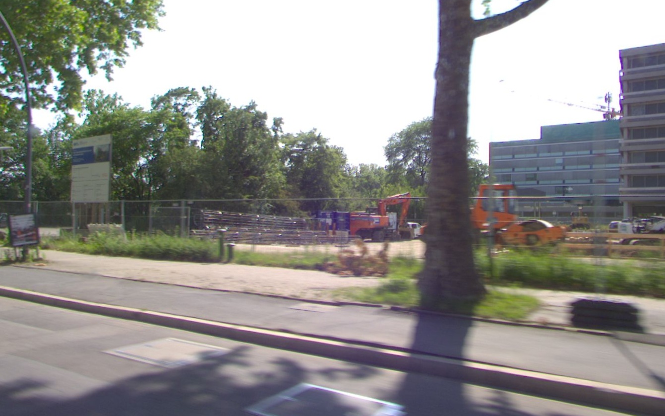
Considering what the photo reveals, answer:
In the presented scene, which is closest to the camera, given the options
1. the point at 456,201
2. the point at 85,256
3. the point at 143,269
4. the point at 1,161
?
the point at 456,201

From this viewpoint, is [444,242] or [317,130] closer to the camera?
[444,242]

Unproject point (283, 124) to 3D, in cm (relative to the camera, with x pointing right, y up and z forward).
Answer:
(-430, 711, 4321)

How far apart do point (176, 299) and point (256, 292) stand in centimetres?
146

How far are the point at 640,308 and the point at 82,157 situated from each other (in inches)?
1361

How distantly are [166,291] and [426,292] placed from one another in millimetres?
5145

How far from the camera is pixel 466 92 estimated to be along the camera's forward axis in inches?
315

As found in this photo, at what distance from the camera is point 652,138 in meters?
75.5

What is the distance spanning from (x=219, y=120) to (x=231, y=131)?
859 cm

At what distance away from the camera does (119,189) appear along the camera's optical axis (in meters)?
35.9

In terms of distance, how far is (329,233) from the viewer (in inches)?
1659

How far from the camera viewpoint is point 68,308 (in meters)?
8.65

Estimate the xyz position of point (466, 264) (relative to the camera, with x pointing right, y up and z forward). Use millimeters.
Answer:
(2132, -867, 7736)

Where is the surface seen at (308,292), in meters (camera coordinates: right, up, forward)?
(-0.47, -1.54, 9.32)

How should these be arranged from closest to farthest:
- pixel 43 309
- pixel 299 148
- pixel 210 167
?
1. pixel 43 309
2. pixel 210 167
3. pixel 299 148

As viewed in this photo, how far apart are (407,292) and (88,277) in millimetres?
7889

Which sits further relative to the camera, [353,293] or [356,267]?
[356,267]

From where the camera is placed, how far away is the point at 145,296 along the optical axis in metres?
9.11

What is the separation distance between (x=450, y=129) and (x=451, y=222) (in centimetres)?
144

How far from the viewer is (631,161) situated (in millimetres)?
76935

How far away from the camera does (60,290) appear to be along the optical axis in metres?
9.79

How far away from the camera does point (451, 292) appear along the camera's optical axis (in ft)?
25.4

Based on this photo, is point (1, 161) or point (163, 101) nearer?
point (163, 101)
